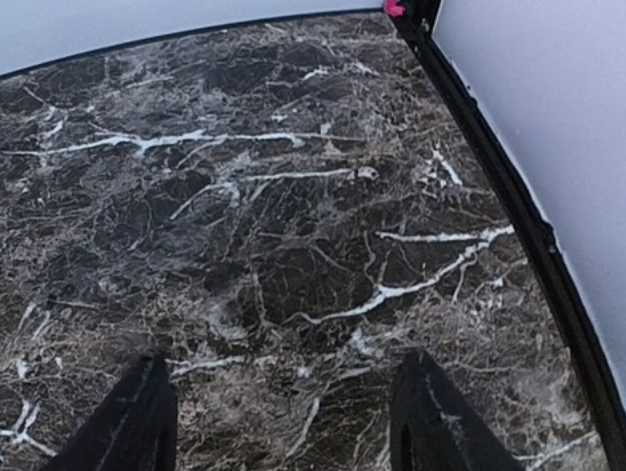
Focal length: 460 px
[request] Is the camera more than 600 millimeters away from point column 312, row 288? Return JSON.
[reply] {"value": false}
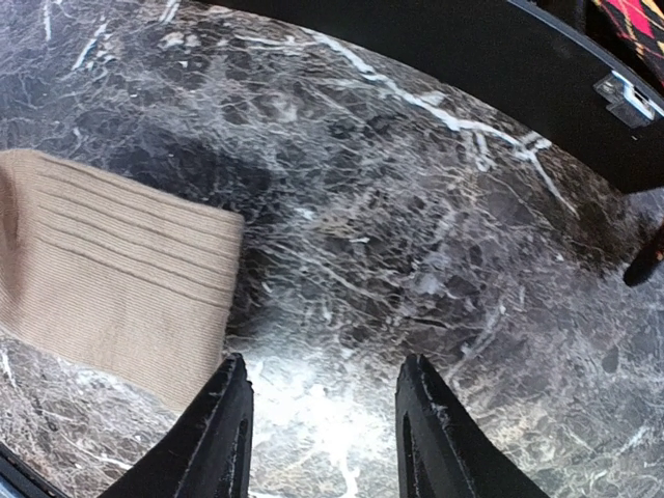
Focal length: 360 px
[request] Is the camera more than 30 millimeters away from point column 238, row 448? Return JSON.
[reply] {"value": true}
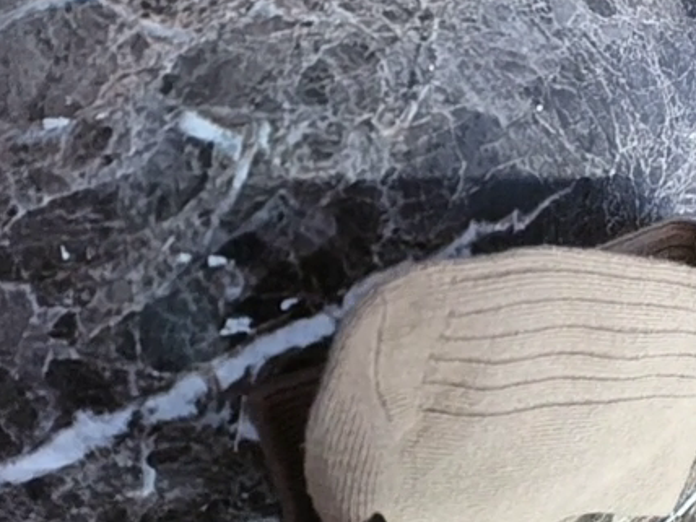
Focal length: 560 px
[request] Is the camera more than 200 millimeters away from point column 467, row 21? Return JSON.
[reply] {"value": false}
